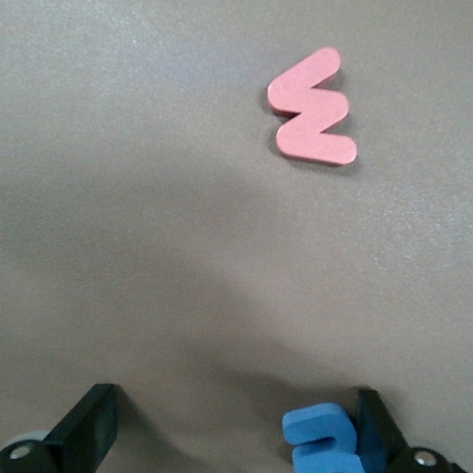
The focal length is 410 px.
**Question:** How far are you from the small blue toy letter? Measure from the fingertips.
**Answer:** Around 1.7 inches, I'd say.

